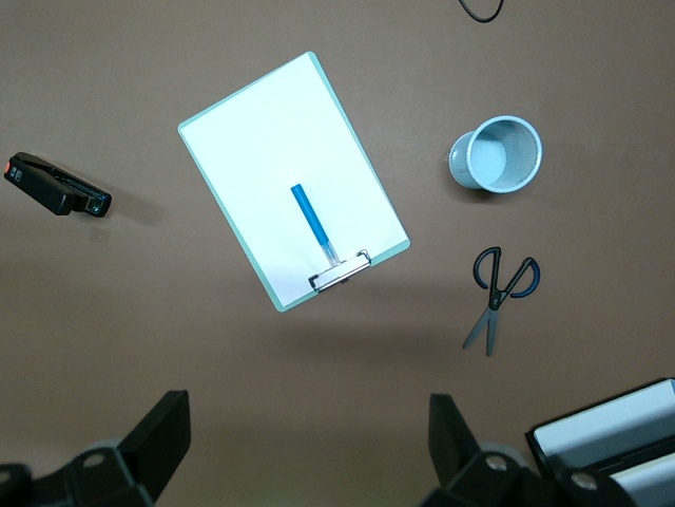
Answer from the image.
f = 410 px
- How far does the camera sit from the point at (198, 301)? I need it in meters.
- 0.616 m.
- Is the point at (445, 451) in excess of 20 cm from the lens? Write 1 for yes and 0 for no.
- 0
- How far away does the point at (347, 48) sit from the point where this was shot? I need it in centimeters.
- It's 56.6 cm away.
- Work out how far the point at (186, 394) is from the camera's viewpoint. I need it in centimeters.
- The point at (186, 394) sits about 15.0 cm away.
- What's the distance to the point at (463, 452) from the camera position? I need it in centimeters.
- Close to 11.4 cm.
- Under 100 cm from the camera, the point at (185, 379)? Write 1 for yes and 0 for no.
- 1
